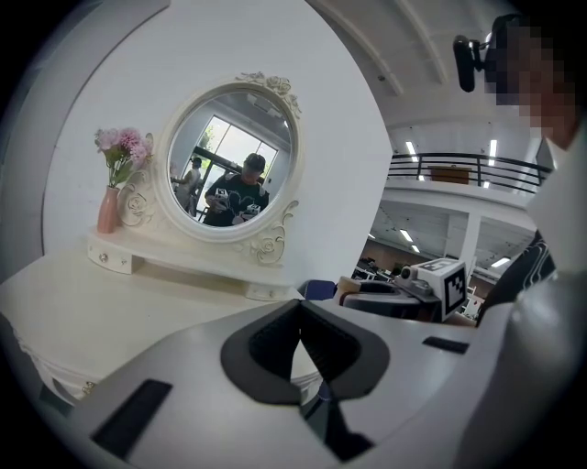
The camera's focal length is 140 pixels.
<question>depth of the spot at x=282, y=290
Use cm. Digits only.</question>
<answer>52.0</answer>
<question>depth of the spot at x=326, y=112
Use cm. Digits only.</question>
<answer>54.9</answer>
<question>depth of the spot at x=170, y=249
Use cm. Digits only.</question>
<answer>36.5</answer>
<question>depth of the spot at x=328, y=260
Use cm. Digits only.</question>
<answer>83.8</answer>
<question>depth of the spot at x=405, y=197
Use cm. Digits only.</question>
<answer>263.6</answer>
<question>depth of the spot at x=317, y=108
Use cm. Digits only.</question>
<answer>52.1</answer>
